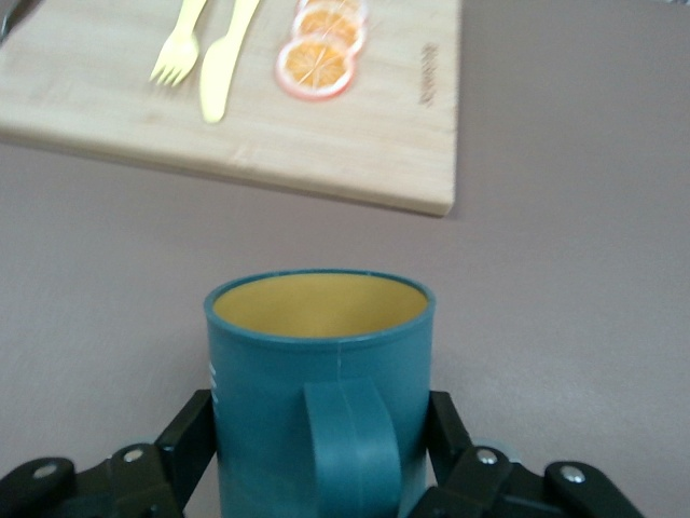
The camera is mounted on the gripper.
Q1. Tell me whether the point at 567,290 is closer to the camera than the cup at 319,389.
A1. No

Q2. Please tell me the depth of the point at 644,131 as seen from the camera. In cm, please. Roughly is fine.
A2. 35 centimetres

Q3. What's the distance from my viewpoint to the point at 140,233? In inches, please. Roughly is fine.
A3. 10 inches

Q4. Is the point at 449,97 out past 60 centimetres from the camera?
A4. No

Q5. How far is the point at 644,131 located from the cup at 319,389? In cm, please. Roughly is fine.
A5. 38 centimetres

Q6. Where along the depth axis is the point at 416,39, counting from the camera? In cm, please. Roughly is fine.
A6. 34 centimetres

